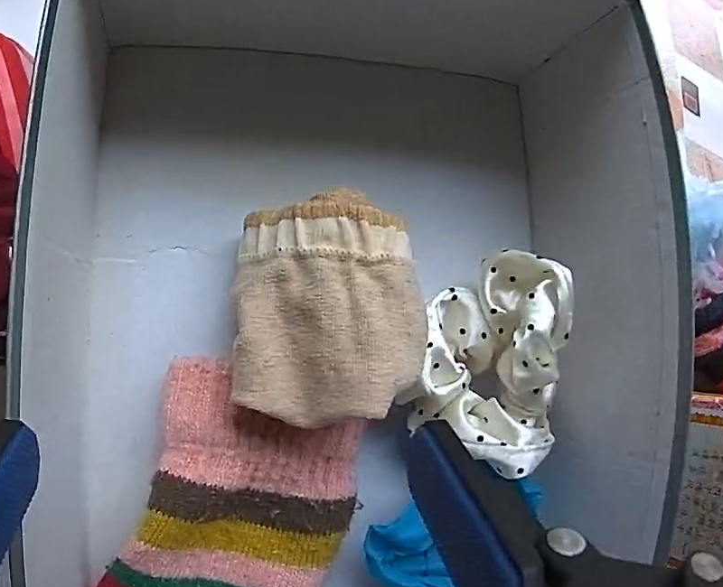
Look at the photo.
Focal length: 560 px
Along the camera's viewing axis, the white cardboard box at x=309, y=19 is 20 cm out.
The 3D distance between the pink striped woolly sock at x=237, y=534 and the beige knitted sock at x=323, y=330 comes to 9 cm.
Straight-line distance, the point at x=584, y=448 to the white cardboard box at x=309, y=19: 20 cm.
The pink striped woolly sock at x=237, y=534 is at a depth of 19 cm.
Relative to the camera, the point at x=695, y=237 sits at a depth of 23 cm.
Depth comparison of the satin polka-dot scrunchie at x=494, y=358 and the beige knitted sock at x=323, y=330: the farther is the satin polka-dot scrunchie.
